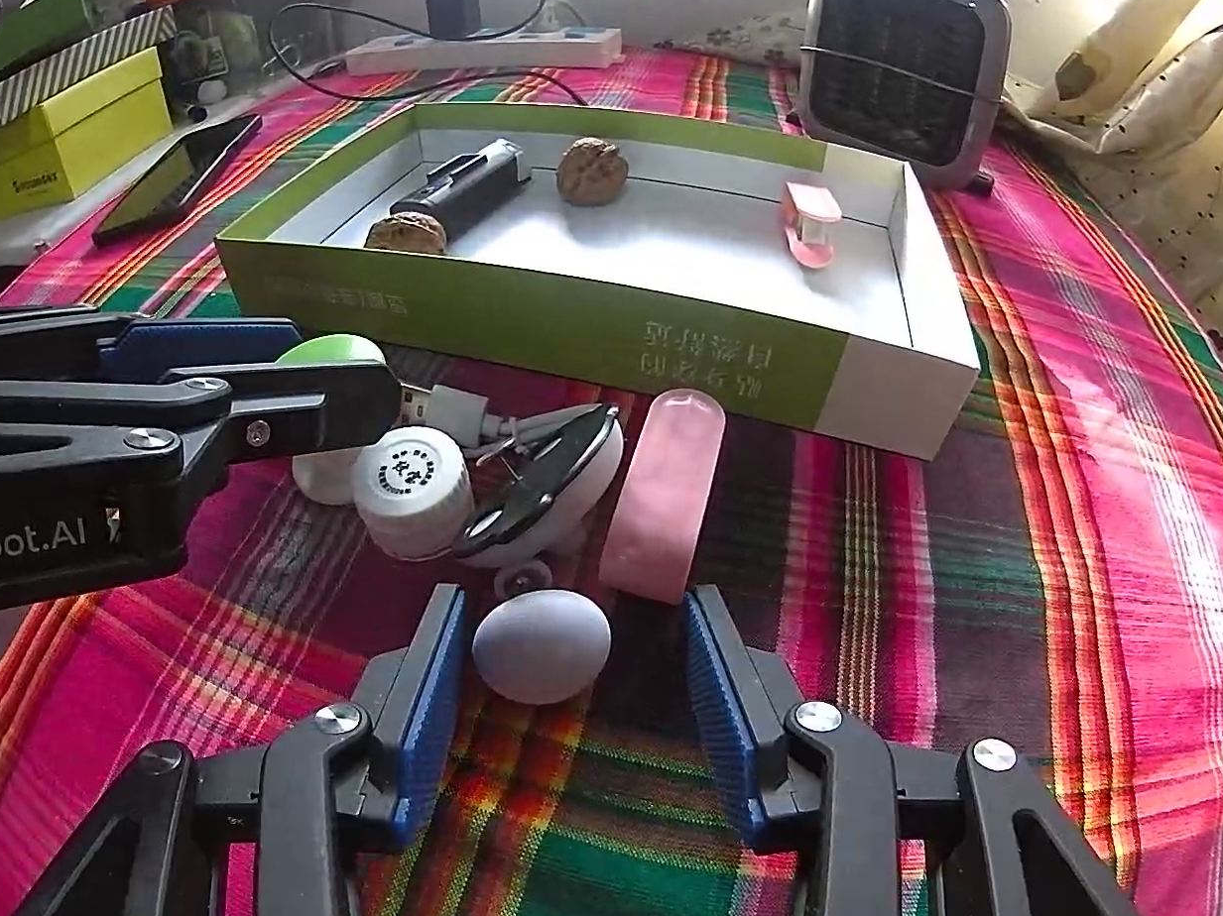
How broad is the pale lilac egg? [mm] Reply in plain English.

Best guess: 26 millimetres.

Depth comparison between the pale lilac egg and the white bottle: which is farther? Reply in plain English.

The white bottle is more distant.

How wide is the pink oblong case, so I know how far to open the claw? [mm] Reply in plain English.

Roughly 18 millimetres.

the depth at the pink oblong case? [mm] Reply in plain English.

Depth: 121 millimetres.

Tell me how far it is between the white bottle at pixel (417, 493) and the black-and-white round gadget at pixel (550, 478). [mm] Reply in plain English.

About 31 millimetres, straight-line.

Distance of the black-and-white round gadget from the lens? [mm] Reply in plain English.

About 116 millimetres from the camera.

